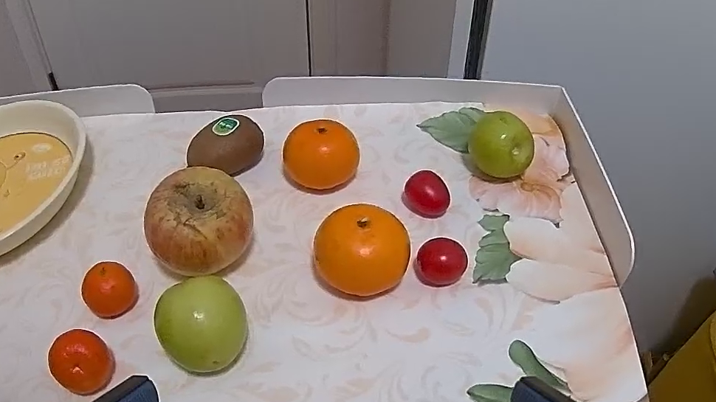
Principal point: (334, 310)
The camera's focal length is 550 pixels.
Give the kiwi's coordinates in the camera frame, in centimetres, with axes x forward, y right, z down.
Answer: 41.1, -7.7, -8.5
